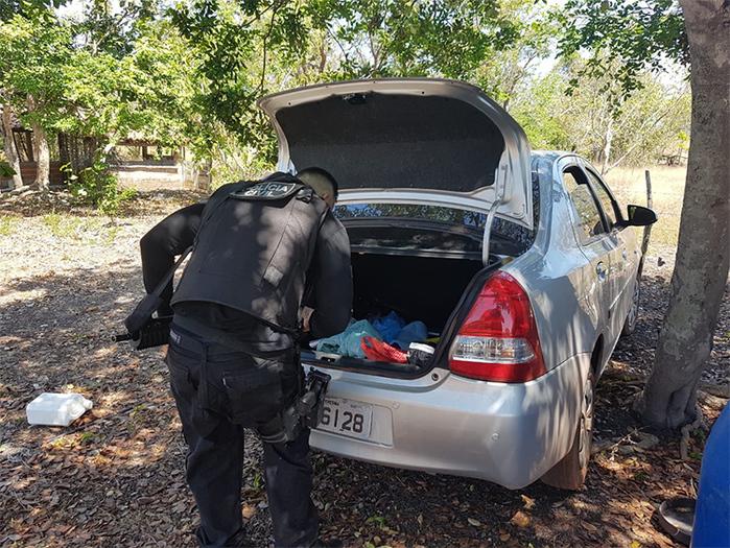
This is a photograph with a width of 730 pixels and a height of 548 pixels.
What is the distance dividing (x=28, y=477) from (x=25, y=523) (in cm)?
40

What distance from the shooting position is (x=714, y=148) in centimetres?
263

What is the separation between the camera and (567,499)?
2.49 metres

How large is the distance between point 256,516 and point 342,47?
7.46m

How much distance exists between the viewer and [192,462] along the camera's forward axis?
2047mm

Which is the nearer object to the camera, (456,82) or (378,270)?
(456,82)

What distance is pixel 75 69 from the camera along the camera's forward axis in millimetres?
10711

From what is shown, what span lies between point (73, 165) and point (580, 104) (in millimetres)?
18626

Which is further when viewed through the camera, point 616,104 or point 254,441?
point 616,104

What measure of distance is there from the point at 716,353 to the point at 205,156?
10.5 m

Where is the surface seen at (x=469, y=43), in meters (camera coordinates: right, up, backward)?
(1.30, 2.87, -6.38)

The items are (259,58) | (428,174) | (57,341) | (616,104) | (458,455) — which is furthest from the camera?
(259,58)

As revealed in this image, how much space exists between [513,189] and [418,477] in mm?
1558

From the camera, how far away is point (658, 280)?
271 inches

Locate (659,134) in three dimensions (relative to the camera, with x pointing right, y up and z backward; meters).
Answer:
(9.36, 4.45, -16.28)

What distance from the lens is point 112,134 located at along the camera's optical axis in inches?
501

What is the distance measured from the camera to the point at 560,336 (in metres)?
2.10

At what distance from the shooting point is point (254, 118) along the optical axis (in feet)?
17.6

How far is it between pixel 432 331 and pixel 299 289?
150 centimetres

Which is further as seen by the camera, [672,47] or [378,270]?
[672,47]

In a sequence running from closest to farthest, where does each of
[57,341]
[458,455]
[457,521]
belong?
1. [458,455]
2. [457,521]
3. [57,341]

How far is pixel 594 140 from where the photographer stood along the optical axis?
16.9 metres

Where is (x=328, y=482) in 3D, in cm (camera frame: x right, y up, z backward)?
(-19, -109, -266)
